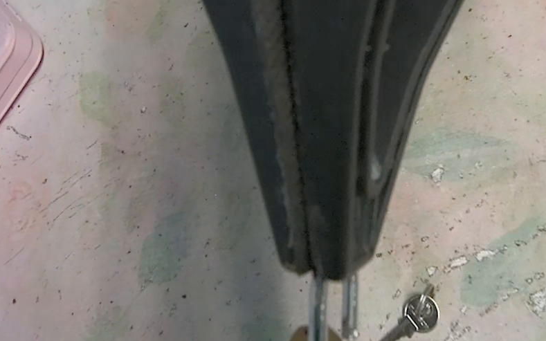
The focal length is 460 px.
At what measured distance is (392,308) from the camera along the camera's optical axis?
221mm

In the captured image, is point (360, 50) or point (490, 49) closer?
point (360, 50)

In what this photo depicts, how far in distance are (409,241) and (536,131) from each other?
76mm

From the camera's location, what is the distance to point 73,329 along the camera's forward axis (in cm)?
30.2

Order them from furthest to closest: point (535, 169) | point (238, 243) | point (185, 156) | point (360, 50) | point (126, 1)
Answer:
1. point (126, 1)
2. point (185, 156)
3. point (238, 243)
4. point (535, 169)
5. point (360, 50)

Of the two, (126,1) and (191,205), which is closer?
(191,205)

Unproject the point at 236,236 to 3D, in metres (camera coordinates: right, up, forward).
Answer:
(-0.019, -0.034, 0.264)

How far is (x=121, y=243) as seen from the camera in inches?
11.75

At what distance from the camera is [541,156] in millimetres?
203

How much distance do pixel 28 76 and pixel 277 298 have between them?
0.817ft

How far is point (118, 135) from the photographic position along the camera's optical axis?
1.038 feet

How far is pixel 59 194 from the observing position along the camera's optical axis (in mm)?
329

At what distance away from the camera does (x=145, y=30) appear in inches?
12.78

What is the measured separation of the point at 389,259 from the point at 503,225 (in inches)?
2.14

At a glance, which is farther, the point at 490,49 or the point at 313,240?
the point at 490,49

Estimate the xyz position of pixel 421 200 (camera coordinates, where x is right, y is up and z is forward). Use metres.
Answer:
(0.073, -0.014, 0.223)

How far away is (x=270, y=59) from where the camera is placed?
0.200 ft

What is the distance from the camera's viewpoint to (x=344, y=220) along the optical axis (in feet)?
0.222

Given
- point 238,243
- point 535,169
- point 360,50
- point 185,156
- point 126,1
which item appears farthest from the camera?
point 126,1

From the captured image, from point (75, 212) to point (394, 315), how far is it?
21.4cm

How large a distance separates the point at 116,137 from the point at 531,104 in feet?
0.817

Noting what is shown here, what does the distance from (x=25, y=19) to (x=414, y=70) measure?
1.276 ft

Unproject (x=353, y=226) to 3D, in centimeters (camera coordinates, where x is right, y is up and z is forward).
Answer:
(1.2, -0.8, 7.0)
